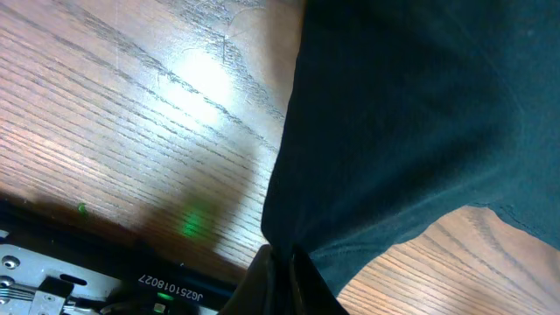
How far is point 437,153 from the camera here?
0.164m

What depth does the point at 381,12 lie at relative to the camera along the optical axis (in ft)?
0.446

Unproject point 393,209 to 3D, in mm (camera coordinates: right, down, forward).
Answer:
(67, 31, 170)

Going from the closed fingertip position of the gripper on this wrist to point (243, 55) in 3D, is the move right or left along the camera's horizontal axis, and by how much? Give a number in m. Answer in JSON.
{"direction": "left", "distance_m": 0.019}

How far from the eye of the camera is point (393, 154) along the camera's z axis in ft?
0.524

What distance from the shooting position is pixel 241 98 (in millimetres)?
155

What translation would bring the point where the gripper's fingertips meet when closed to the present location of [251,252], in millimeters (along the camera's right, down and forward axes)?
(-22, 37, 117)

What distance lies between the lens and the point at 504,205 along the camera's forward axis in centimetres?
19.7

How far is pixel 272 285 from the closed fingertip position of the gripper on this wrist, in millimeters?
28

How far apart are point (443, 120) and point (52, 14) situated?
0.205 m

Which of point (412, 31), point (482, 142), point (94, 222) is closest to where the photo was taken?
point (412, 31)

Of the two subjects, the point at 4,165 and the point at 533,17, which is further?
the point at 4,165

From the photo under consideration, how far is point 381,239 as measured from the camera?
0.198 meters

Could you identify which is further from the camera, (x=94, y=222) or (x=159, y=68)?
(x=94, y=222)

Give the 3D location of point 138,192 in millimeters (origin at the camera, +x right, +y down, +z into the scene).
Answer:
(-93, 23, 182)

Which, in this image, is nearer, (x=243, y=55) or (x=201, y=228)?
(x=243, y=55)

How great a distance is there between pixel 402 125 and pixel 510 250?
160 millimetres

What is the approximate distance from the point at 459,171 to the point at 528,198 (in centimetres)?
7.1

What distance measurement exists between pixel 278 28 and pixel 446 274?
0.231m

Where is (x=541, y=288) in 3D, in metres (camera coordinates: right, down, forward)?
(0.226, 0.114, 0.246)

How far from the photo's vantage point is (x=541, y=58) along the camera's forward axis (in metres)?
0.150

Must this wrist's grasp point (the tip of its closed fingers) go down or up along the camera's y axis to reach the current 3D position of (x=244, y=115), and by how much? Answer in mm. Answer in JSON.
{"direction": "up", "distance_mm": 58}

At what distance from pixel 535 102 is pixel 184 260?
0.824ft

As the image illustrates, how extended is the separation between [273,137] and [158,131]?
0.066m

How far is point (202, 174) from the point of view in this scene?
0.583 feet

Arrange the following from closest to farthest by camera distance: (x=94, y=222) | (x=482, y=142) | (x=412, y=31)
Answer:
(x=412, y=31), (x=482, y=142), (x=94, y=222)

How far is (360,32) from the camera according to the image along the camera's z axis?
0.458 feet
